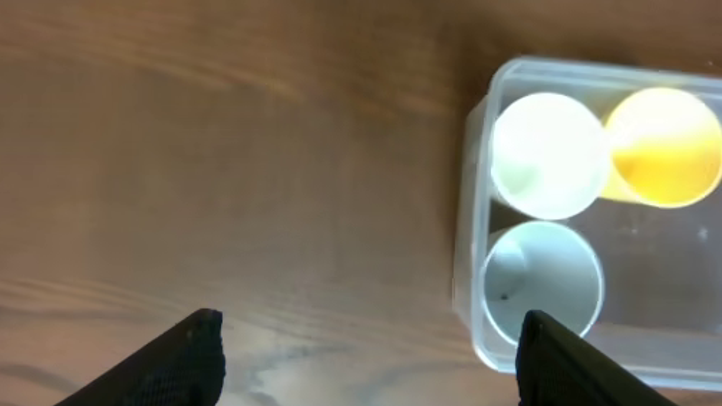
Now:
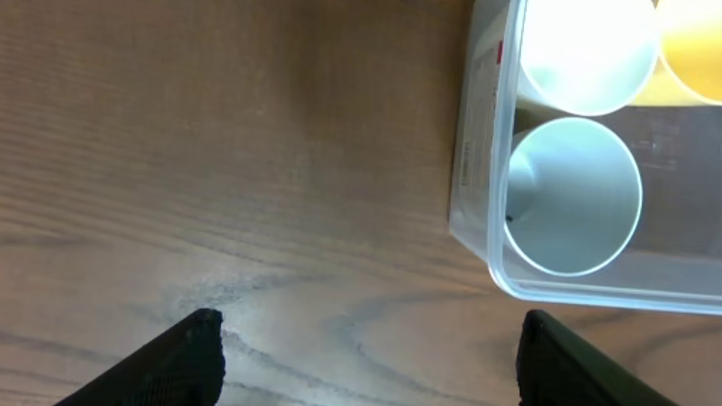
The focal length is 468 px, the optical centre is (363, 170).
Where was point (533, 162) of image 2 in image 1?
[523, 250]
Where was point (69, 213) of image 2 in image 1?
[142, 294]
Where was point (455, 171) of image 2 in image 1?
[455, 257]
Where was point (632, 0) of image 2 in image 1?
[583, 126]
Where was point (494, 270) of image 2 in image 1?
[476, 345]
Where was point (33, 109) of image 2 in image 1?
[119, 213]
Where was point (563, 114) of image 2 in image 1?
[531, 218]
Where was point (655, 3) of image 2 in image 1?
[603, 125]
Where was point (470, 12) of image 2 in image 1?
[464, 124]
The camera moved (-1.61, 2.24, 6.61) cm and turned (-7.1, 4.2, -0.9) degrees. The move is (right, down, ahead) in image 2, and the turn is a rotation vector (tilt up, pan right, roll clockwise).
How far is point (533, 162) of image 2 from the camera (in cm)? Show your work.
In image 1: (523, 250)
Lens distortion: small
Corrected for the turn = (523, 250) rotated by (7.1, -4.2, 0.9) degrees = (483, 192)
Parallax in x = 483 - 533 = -50 px
Pixels from centre = 483 - 363 = 120 px
Depth = (focal length * move right - pixels from centre * move ahead) / parallax = (468 * (-1.61) - 120 * 6.61) / (-50) = (-753.48 - 793.2) / (-50) = -1546.68 / (-50) = 30.9 cm
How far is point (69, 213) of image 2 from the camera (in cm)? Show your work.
In image 1: (142, 294)
Lens distortion: small
Corrected for the turn = (142, 294) rotated by (7.1, -4.2, 0.9) degrees = (103, 233)
Parallax in x = 103 - 69 = 34 px
Pixels from centre = 103 - 363 = -260 px
Depth = (focal length * move right - pixels from centre * move ahead) / parallax = (468 * (-1.61) - (-260) * 6.61) / 34 = (-753.48 - (-1718.6)) / 34 = 965.12 / 34 = 28.4 cm
